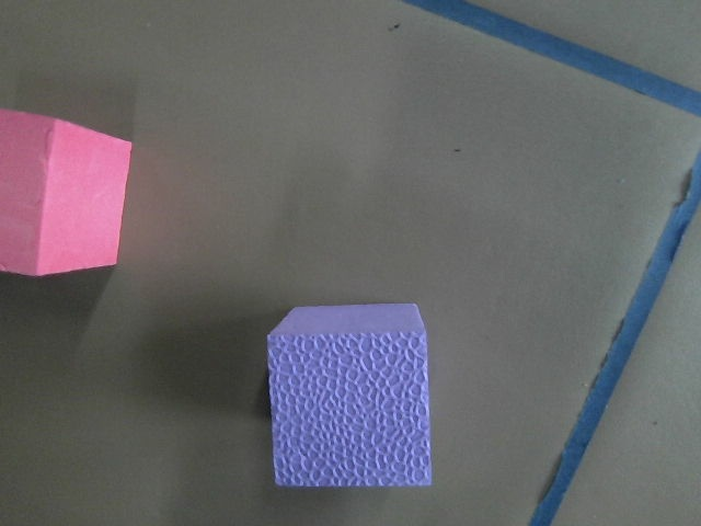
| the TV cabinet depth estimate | Not found |
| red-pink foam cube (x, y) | (61, 196) |
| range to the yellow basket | Not visible |
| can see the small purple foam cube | Yes |
